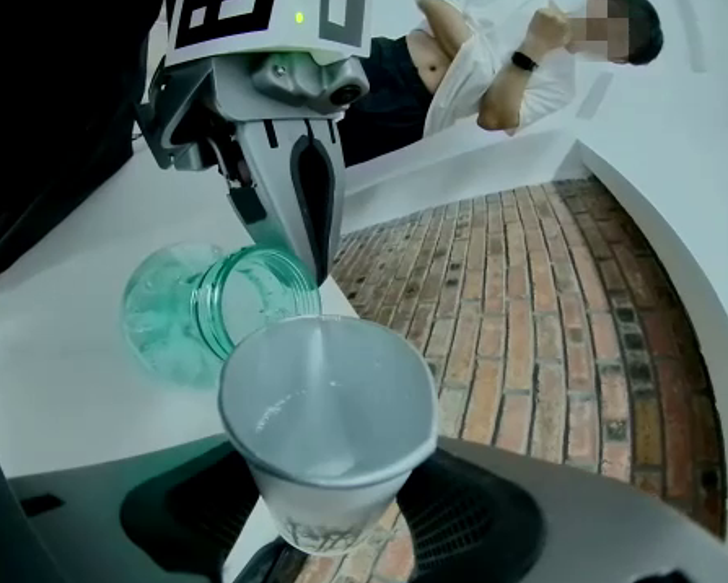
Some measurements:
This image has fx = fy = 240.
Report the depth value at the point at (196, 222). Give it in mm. 287mm.
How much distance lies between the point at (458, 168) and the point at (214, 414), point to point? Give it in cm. 121.1cm.
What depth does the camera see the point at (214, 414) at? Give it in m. 0.267m.
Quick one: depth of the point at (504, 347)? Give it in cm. 47.9cm.
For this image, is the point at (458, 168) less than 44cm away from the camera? No.
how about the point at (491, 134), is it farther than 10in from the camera Yes.
